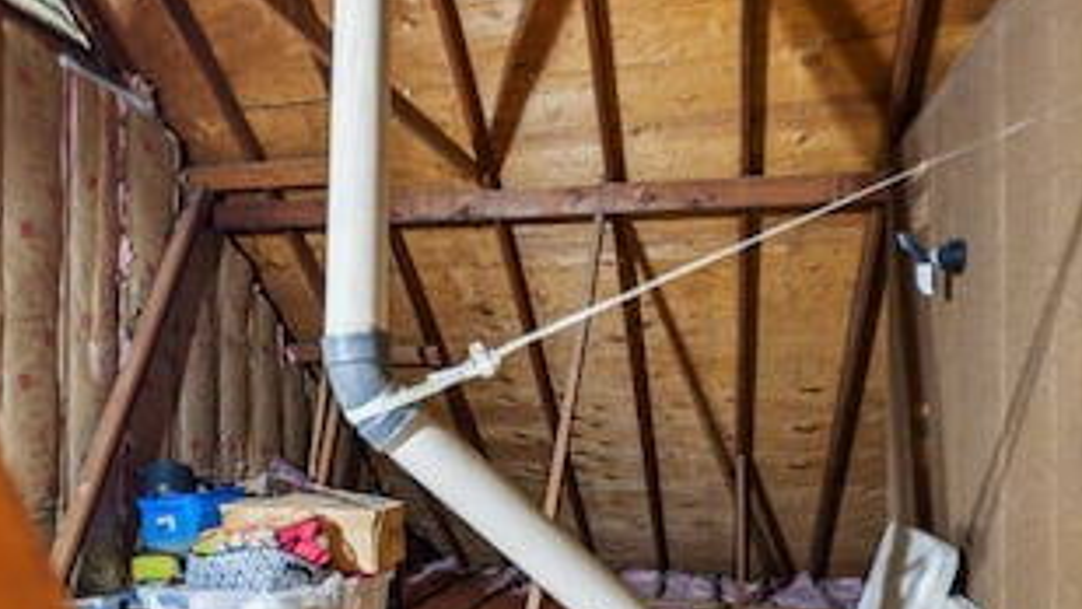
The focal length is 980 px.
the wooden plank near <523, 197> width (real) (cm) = 8.9
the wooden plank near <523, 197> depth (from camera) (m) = 3.181
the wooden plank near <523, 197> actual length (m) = 2.025
